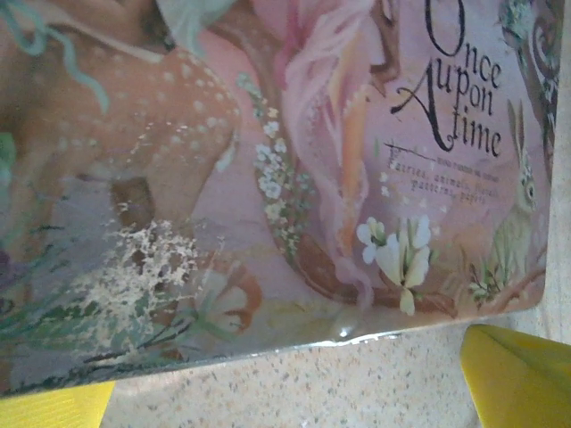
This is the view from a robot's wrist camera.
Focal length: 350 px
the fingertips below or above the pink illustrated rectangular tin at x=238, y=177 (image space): below
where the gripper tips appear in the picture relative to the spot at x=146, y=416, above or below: above
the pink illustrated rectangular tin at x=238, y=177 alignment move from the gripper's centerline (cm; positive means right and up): [-1, +5]
